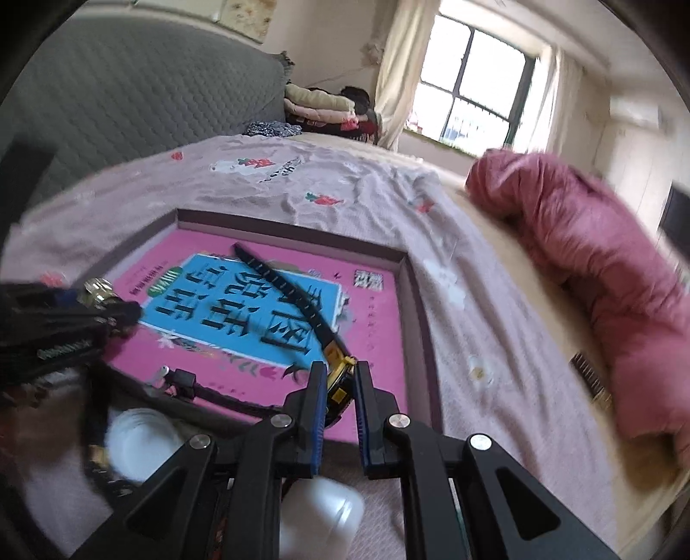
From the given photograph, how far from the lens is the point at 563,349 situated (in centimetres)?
29.6

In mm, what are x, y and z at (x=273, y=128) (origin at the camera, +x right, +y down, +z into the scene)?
(-370, -922, 1159)

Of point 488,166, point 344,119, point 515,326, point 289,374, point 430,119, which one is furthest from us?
point 430,119

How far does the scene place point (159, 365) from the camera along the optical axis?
149 mm

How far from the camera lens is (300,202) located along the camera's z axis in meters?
0.431

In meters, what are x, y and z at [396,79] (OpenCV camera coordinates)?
(0.508, -2.093, 1.802)

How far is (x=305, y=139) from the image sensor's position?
1205 mm

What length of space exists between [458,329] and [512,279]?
0.947 ft

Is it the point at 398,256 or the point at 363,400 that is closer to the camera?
the point at 363,400

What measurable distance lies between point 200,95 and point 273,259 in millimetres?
1010

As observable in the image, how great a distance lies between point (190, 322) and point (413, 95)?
8.921 ft

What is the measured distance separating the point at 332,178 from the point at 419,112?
3098 mm

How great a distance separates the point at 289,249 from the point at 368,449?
26.6cm

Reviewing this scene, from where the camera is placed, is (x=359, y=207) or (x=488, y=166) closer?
(x=359, y=207)

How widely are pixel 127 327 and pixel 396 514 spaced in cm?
21.9

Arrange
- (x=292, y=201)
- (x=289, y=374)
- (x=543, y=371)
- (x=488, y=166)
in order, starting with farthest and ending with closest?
(x=488, y=166)
(x=292, y=201)
(x=543, y=371)
(x=289, y=374)

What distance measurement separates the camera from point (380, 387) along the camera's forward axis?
0.179 meters

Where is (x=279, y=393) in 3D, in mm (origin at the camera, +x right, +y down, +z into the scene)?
(-41, 59, 159)

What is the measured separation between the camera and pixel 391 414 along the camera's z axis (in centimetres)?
8.0

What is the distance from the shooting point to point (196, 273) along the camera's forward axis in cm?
23.3

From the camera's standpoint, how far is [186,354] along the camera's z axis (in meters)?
0.162

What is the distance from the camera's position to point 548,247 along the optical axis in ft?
1.660

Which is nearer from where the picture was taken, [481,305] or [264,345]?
[264,345]
